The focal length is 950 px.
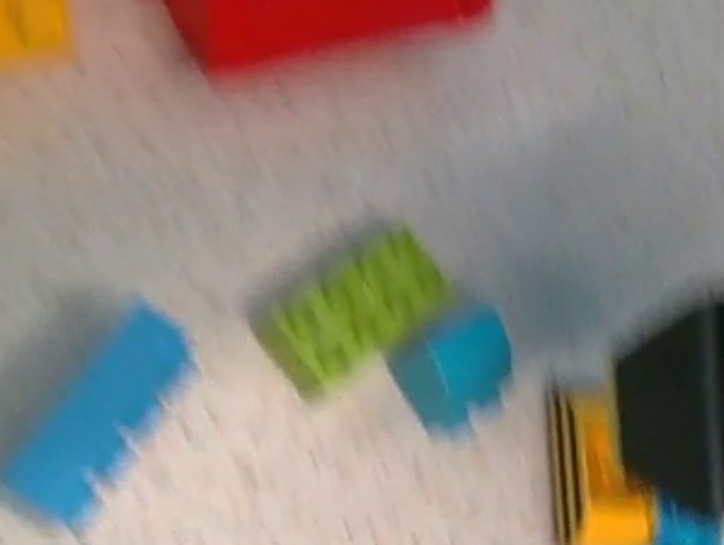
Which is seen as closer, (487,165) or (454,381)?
(454,381)

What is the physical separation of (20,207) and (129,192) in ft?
0.111

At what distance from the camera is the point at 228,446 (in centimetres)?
30.3

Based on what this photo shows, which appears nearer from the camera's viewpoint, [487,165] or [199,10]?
[199,10]

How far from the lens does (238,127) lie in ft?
1.138

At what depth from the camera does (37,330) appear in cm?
29.4

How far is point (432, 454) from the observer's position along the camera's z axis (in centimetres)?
32.8

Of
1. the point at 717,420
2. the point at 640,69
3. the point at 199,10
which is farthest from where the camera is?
the point at 640,69

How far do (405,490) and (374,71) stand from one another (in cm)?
16.4

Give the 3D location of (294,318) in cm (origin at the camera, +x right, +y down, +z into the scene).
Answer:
(-2.1, 1.5, 30.5)

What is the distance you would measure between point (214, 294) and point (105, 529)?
84 millimetres

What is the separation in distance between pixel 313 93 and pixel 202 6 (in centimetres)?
6.7

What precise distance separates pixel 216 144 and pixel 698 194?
0.728ft

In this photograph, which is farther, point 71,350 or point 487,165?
point 487,165

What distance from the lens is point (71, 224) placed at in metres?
0.311

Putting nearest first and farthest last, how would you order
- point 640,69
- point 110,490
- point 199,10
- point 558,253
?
1. point 110,490
2. point 199,10
3. point 558,253
4. point 640,69

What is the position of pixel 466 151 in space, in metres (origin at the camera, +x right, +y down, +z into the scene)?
(0.042, -0.048, 0.383)

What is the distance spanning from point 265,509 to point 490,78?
8.08 inches

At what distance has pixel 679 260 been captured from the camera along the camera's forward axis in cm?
40.8

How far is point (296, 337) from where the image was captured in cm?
30.5

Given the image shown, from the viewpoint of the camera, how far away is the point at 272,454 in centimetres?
30.7

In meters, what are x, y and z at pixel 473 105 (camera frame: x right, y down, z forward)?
(0.046, -0.067, 0.393)

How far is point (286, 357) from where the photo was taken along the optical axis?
1.018ft
